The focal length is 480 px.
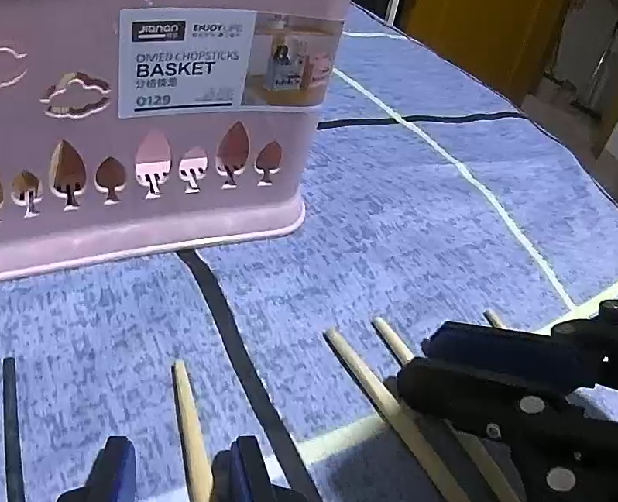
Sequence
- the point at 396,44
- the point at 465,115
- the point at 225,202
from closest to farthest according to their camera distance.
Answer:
the point at 225,202, the point at 465,115, the point at 396,44

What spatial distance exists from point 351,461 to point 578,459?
0.07 m

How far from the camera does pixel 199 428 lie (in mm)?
122

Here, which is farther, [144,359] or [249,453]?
[144,359]

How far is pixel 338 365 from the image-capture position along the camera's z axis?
0.15 metres

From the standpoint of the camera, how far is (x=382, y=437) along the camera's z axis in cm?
13.7

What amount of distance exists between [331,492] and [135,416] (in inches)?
2.36

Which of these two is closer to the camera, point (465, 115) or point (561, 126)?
point (465, 115)

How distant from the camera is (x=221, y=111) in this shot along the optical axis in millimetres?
144

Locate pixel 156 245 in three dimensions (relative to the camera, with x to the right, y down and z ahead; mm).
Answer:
(-54, -3, 163)

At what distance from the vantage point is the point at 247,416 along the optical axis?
0.426 ft

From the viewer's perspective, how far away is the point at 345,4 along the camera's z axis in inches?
5.34

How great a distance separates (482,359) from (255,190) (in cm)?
9.9

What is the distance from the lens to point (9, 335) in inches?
4.90

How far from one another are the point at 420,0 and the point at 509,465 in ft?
4.87

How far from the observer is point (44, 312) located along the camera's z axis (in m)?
0.13

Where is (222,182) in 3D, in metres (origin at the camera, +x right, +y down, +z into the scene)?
(-0.030, -0.024, 0.165)

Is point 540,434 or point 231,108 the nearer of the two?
point 540,434

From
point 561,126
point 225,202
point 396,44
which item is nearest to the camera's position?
point 225,202

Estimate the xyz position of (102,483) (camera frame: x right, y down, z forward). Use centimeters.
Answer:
(-4.2, 4.9, 8.5)

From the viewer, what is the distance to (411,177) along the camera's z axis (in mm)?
244

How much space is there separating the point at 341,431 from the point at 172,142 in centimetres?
10.3

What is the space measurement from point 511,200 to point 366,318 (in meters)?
0.15
